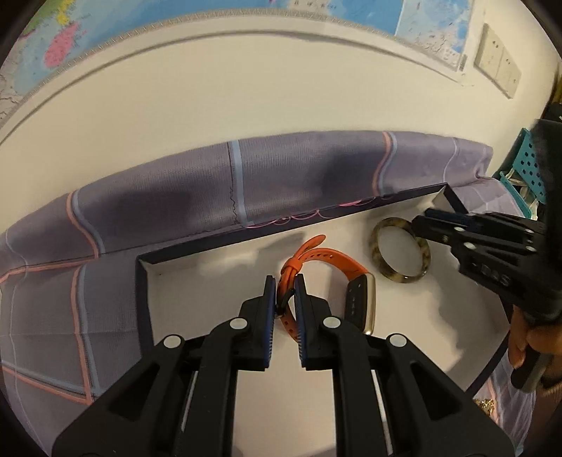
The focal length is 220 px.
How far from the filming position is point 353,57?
13.7 centimetres

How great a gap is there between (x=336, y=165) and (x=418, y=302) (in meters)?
0.15

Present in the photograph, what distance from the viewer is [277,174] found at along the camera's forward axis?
7.40 inches

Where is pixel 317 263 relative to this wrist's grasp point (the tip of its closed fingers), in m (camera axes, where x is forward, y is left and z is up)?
(0.024, -0.025, 0.008)

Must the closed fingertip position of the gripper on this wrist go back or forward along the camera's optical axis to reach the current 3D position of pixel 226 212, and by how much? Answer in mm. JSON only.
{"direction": "forward", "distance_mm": 67}

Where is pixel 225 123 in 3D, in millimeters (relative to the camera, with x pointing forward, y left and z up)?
(160, 47, 85)

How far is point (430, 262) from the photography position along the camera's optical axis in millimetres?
155

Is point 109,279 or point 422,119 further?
point 422,119

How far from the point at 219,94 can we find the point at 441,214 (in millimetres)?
206

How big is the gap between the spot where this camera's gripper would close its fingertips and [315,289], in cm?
2.8

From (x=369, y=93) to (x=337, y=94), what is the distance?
3.8cm

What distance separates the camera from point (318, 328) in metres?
0.07

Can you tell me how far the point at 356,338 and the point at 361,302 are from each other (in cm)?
6.1

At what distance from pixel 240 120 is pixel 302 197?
0.317ft

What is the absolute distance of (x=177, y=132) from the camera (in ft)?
0.49

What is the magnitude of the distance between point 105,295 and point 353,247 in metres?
0.20

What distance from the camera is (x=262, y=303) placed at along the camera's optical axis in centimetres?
9.1

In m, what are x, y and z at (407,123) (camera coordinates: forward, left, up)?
(0.215, -0.155, 0.129)

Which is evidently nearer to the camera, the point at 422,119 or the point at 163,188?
the point at 163,188

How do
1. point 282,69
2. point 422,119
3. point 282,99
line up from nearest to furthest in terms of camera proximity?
point 282,69 < point 282,99 < point 422,119

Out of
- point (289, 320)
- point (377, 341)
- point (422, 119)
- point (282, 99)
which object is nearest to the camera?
point (377, 341)

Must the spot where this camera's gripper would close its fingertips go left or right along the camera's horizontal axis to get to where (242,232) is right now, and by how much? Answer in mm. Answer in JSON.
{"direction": "left", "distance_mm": 26}

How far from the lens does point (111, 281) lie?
0.425ft

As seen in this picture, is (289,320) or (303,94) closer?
(289,320)

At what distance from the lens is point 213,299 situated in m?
0.13

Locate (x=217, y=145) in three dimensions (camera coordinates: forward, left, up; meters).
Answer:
(0.167, 0.055, 0.069)

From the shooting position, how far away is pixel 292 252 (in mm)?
158
